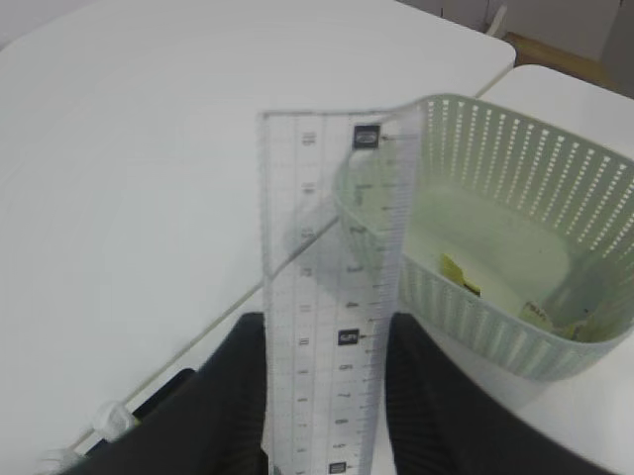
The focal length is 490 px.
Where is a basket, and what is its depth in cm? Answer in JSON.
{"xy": [525, 203], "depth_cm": 40.5}
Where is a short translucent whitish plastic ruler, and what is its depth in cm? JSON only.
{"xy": [329, 314], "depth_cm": 11.3}
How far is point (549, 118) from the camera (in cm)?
48.8
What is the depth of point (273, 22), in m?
0.663
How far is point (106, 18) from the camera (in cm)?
72.4
